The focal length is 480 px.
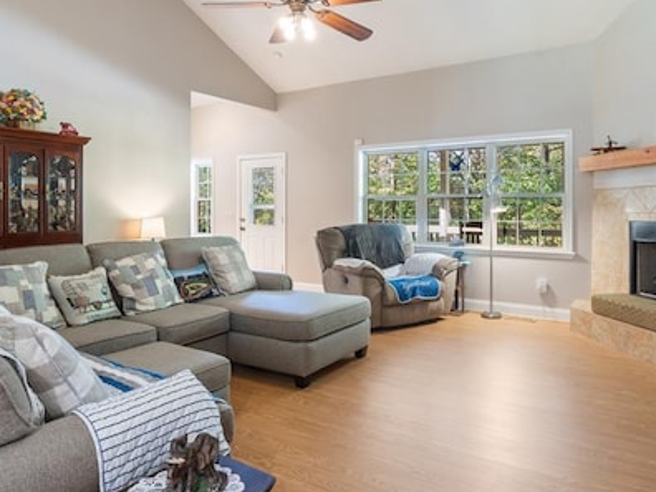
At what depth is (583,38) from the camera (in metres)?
4.56

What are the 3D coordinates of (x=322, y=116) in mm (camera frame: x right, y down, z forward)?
(-58, -1787, 6541)

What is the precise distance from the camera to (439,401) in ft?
9.96

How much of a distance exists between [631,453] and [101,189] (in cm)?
497

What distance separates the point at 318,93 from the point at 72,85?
2974mm

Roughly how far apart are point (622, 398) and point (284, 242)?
191 inches

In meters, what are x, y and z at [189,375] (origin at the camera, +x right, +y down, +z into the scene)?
(-0.48, 0.45, 1.78)

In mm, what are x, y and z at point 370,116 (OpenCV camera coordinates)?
(568, -1693, 6147)

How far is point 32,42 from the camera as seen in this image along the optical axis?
14.8 feet

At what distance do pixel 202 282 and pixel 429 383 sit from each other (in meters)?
1.88

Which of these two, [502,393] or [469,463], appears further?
[502,393]

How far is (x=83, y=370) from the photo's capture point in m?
1.72

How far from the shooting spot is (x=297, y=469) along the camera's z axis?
2.33 m

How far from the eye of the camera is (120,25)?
5129 millimetres

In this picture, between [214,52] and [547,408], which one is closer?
[547,408]

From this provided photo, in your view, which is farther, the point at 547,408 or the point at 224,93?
the point at 224,93

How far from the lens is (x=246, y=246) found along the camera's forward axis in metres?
7.47

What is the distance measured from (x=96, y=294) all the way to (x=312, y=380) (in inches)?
59.4

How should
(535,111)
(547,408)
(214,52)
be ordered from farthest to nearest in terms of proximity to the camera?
(214,52) > (535,111) > (547,408)

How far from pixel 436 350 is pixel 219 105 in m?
5.25

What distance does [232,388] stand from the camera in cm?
337

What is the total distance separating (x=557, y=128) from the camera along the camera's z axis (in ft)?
15.8

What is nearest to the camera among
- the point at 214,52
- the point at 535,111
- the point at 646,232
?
the point at 646,232
